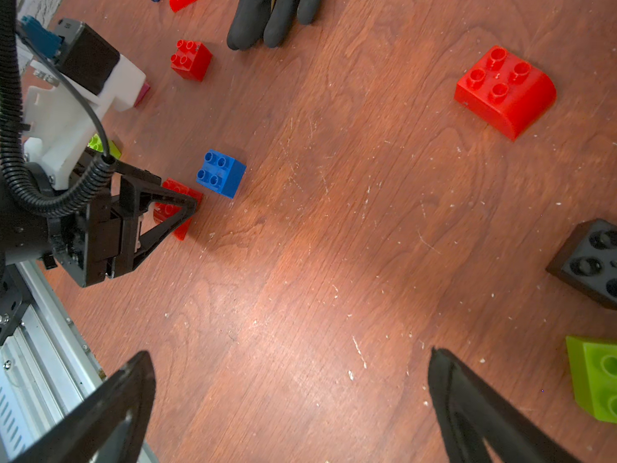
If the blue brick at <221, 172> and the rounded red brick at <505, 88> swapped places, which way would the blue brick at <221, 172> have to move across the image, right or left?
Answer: Right.
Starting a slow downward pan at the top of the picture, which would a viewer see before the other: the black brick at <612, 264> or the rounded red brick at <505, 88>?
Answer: The rounded red brick.
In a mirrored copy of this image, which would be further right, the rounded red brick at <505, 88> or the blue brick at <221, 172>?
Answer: The blue brick.
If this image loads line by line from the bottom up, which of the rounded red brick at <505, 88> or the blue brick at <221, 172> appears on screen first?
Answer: The blue brick.
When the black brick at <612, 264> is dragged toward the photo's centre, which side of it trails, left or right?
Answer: Right.
